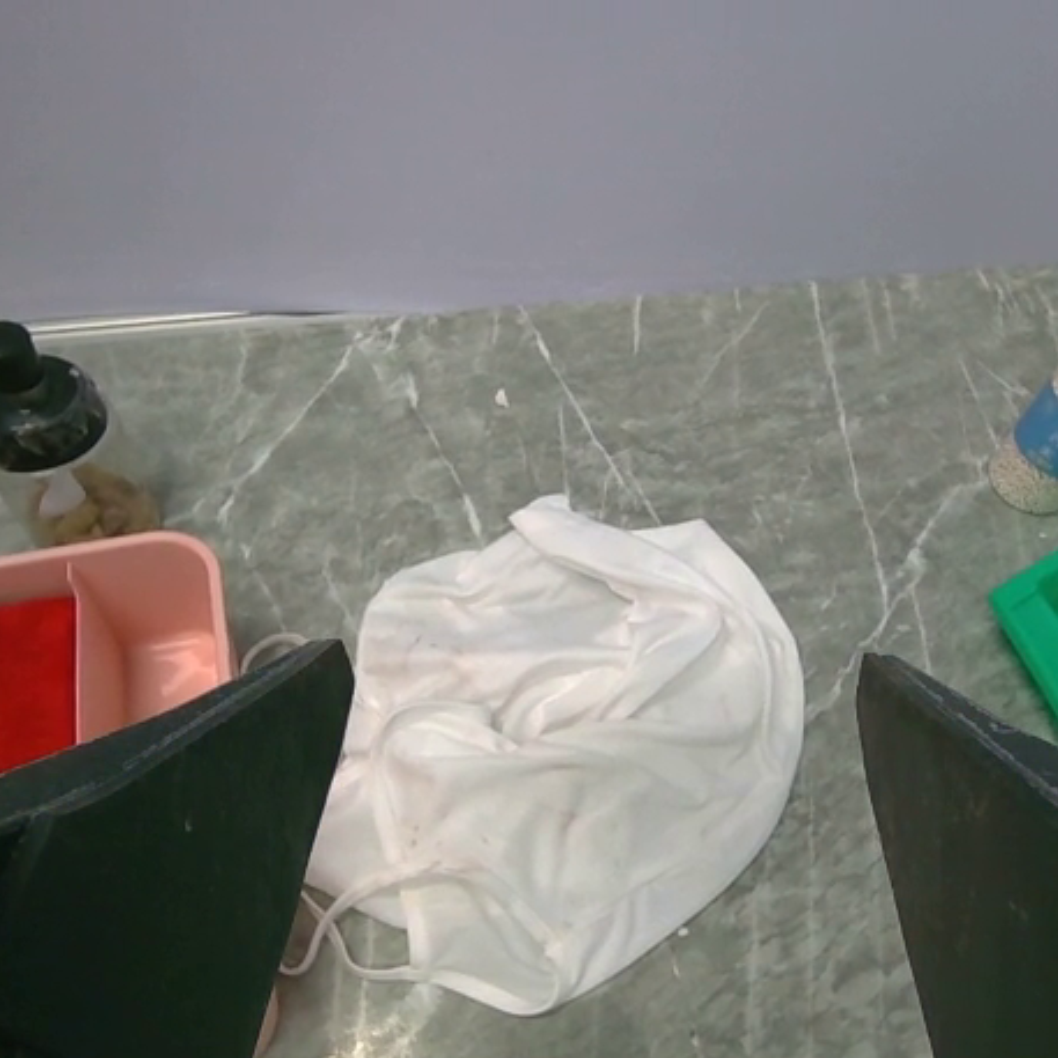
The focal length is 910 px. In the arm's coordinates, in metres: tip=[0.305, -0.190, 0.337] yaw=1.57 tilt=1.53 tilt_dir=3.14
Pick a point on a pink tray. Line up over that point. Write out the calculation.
Pink tray: pixel (149, 591)
Going straight down, the gripper lands at: (502, 1025)
Gap right in the picture: about -0.195 m
Gap up in the picture: about 0.176 m
Picture right, in the arm's axes = (cos(yaw), sin(yaw)) = (cos(1.57), sin(1.57)) = (0.001, 1.000)
Picture up, in the arm's axes = (-sin(yaw), cos(yaw)) = (-1.000, 0.001)
Move = gap right * picture right + gap up * picture up = -0.195 * (0.001, 1.000) + 0.176 * (-1.000, 0.001) = (-0.176, -0.195) m
New position = tip + move = (0.305, -0.190) + (-0.176, -0.195) = (0.129, -0.385) m
Distance to move = sqrt((-0.176)^2 + (-0.195)^2) = 0.263 m
Lined up before moving (within 0.02 m)? 0.263 >= 0.02, so no
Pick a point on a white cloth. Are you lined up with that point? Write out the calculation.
White cloth: pixel (572, 751)
Going straight down, the gripper lands at: (502, 1025)
Gap right in the picture: about 0.020 m
Gap up in the picture: about 0.119 m
Picture right, in the arm's axes = (cos(yaw), sin(yaw)) = (cos(1.57), sin(1.57)) = (0.001, 1.000)
Picture up, in the arm's axes = (-sin(yaw), cos(yaw)) = (-1.000, 0.001)
Move = gap right * picture right + gap up * picture up = 0.020 * (0.001, 1.000) + 0.119 * (-1.000, 0.001) = (-0.119, 0.020) m
New position = tip + move = (0.305, -0.190) + (-0.119, 0.020) = (0.186, -0.170) m
Distance to move = sqrt((-0.119)^2 + 0.020^2) = 0.121 m
Lined up (within 0.02 m)? 0.121 >= 0.02, so no
